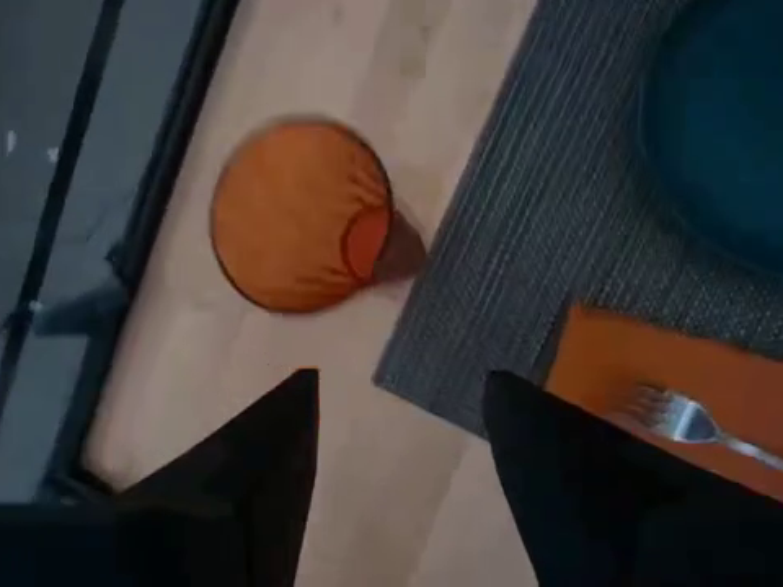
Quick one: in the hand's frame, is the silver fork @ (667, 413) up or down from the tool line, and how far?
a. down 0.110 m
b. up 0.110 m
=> a
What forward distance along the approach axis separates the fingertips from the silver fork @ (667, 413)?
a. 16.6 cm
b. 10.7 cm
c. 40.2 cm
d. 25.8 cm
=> a
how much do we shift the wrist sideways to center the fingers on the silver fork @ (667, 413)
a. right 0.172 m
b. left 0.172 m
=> a
